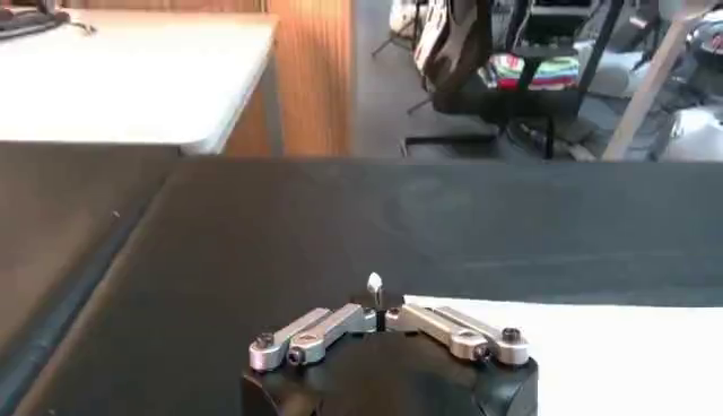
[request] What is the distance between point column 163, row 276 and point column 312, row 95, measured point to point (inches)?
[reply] Roughly 30 inches.
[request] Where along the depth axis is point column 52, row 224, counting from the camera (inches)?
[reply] Roughly 12 inches.
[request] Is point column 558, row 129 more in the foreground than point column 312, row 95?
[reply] No.
